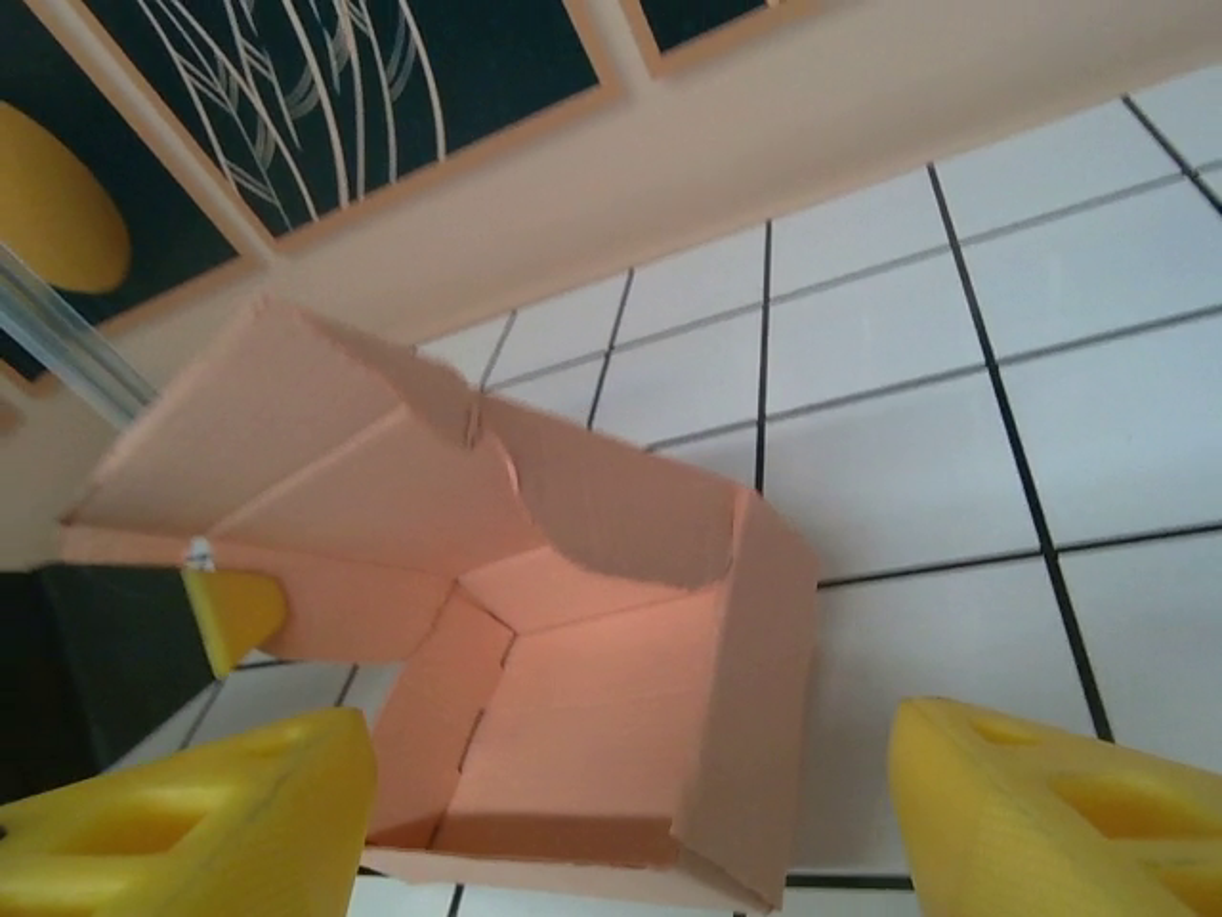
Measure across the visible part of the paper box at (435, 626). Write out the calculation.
Actual size ≈ 20.2 cm
Endpoints: (89, 485), (800, 776)
Size in pixels = √((800 - 89)² + (776 - 485)²) = 768 px
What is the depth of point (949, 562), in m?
0.26
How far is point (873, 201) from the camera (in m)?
0.45
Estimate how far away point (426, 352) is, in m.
0.60
